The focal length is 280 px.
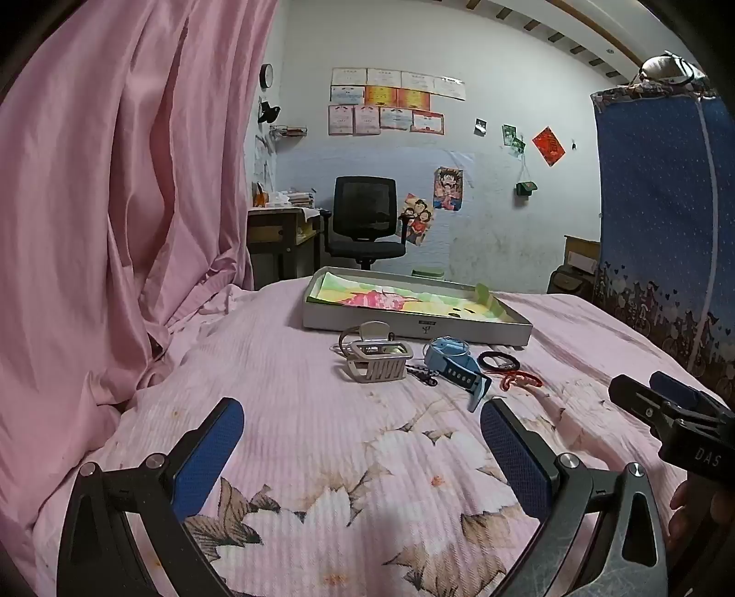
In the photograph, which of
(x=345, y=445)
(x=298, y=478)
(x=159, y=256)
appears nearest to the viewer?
(x=298, y=478)

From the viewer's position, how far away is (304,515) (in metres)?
0.12

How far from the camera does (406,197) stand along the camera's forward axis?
2079 mm

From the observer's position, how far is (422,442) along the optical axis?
173mm

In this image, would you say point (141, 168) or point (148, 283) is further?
point (148, 283)

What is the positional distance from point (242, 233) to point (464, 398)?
1.00m

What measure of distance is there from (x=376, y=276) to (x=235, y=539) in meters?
0.54

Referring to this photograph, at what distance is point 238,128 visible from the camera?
2.569 feet

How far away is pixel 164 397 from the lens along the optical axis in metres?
0.19

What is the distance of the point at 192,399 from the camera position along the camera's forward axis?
195 millimetres

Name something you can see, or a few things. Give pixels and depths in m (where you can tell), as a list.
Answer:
- shallow grey box [413, 329]: 0.367 m
- red cord bracelet [521, 380]
- black office chair [364, 220]: 1.933 m
- pink curtain [115, 206]
- blue patterned cloth [662, 206]
- small dark keychain [422, 374]: 0.283 m

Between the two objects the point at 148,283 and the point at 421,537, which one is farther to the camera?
the point at 148,283

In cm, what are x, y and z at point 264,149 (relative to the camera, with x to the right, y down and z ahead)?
(-66.7, -116.2, 158.2)

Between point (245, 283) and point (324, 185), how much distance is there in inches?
51.76

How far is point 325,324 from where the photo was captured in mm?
362

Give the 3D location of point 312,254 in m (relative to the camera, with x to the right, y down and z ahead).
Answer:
(-0.400, -0.524, 2.180)

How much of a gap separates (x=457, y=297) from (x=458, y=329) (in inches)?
9.94

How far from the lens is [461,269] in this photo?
231.0cm
